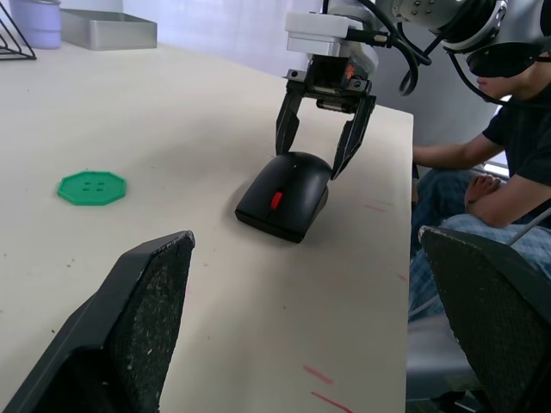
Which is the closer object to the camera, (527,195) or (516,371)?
(516,371)

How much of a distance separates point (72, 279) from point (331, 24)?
23.8 cm

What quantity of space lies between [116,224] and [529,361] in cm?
23.1

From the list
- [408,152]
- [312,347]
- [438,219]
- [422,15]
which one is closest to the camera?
[312,347]

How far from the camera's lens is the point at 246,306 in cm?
19.2

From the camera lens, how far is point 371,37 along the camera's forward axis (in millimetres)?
250

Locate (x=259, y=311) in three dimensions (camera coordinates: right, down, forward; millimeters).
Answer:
(-11, 58, 191)

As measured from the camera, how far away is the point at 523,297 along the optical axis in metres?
0.061

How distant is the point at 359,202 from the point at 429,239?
0.759 feet

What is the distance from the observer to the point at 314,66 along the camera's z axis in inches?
11.48

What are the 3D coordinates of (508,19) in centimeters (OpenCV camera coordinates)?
(21.3, -17.7, 30.6)

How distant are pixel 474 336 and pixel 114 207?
23.7 centimetres

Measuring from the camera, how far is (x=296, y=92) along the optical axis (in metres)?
0.324

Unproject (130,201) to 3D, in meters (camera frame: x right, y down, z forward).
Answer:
(-0.114, -0.006, 0.255)

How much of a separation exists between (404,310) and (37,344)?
20.3cm

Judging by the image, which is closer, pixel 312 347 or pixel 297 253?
pixel 312 347

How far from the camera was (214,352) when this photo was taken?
0.539 feet

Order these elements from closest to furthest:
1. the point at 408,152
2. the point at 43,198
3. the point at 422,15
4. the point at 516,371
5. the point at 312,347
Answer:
the point at 516,371 < the point at 312,347 < the point at 43,198 < the point at 422,15 < the point at 408,152

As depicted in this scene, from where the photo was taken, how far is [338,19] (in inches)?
9.43

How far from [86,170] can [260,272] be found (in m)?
0.178

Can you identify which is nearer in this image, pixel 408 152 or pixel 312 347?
pixel 312 347

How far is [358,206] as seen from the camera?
321mm

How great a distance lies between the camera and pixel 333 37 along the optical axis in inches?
9.70
